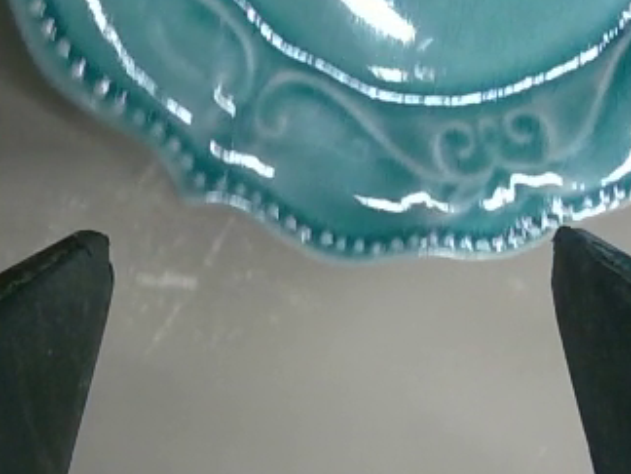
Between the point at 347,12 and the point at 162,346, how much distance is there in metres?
0.095

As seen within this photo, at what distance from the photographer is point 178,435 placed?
0.211m

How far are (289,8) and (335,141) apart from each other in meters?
0.031

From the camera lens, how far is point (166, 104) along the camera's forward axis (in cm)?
14.8

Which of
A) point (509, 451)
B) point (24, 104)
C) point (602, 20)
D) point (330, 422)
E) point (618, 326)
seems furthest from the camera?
point (509, 451)

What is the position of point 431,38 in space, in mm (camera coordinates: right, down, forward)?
(28, -47, 178)

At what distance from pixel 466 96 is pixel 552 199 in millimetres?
32

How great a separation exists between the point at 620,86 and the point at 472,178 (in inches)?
1.76

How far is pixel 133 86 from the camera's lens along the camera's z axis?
0.144 m

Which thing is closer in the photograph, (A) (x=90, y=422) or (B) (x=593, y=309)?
(B) (x=593, y=309)

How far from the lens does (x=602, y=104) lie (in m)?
0.182

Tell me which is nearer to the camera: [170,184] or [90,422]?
[170,184]

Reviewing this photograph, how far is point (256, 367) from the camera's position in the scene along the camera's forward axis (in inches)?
8.19

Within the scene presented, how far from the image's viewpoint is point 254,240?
19.1 centimetres

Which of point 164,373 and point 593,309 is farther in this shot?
point 164,373

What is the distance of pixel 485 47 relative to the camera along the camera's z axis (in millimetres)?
183

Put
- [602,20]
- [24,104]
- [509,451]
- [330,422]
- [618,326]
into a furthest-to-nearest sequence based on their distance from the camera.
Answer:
[509,451]
[330,422]
[602,20]
[24,104]
[618,326]

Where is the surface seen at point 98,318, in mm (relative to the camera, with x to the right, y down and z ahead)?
(-41, 15, 147)

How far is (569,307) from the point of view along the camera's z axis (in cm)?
13.9

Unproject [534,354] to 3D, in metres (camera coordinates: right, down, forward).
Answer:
(0.066, 0.035, 0.234)

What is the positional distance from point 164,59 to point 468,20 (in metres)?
0.076

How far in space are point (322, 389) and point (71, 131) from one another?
9.9 cm

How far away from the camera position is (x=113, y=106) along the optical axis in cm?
14.4
